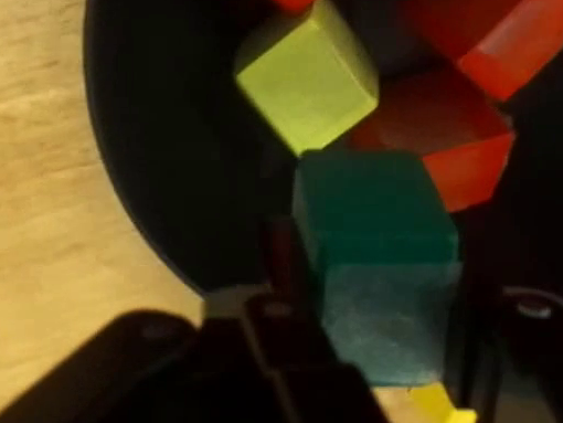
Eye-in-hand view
How long do you think the green block @ (379,210) is? A rough figure will do.
Answer:
0.05 metres
Which has the larger distance to the camera, the pale yellow block @ (309,77) or the green block @ (379,210)?
Answer:
The pale yellow block
